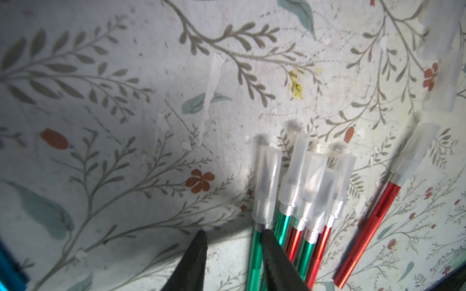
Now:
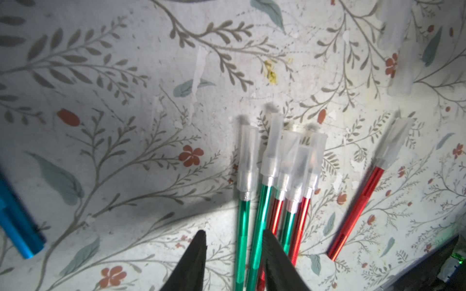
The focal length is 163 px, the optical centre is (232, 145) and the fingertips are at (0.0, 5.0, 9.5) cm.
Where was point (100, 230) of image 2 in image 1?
[93, 266]
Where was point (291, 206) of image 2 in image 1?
[310, 235]
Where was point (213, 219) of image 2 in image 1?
[222, 249]
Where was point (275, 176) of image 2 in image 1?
[295, 205]
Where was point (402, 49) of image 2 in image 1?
[443, 59]
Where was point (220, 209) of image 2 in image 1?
[230, 238]
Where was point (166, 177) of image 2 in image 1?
[170, 205]
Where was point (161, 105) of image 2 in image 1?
[167, 123]
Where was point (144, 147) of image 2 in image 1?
[145, 172]
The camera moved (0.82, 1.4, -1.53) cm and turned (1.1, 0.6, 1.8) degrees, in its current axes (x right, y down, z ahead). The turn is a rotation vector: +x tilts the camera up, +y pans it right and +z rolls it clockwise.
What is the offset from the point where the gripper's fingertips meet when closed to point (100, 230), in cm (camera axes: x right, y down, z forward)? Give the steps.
In image 1: (93, 266)
Lens distortion: small
Corrected for the turn = (93, 266) rotated by (-1.1, -0.6, -1.8) degrees = (92, 277)
Parallax in y = 277 - 230 = 47 px
Pixels from centre = 277 - 145 = 132 px
Depth = (focal length * move down - pixels from centre * move ahead) / parallax = (163 * 1.4 - 132 * (-1.53)) / 47 = (228.2 - (-201.96)) / 47 = 430.16 / 47 = 9.2 cm
Right of the camera ≈ -7.4 cm
Down from the camera ≈ 4.5 cm
From the fingertips = (right, down, depth) - fingertips = (-7.4, 4.5, 9.2) - (0.0, 5.0, 9.5) = (-7.4, -0.5, -0.3) cm
Between the fingers? no
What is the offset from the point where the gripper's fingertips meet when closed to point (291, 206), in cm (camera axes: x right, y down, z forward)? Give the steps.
In image 1: (310, 235)
Lens distortion: small
Corrected for the turn = (310, 235) rotated by (-1.1, -0.6, -1.8) degrees = (312, 236)
Parallax in y = 236 - 206 = 30 px
Pixels from centre = 236 - 145 = 91 px
Depth = (focal length * move down - pixels from centre * move ahead) / parallax = (163 * 1.4 - 91 * (-1.53)) / 30 = (228.2 - (-139.23)) / 30 = 367.43 / 30 = 12.2 cm
Right of the camera ≈ 4.4 cm
Down from the camera ≈ 4.3 cm
From the fingertips = (right, down, depth) - fingertips = (4.4, 4.3, 12.2) - (0.0, 5.0, 9.5) = (4.4, -0.7, 2.7) cm
Between the fingers? no
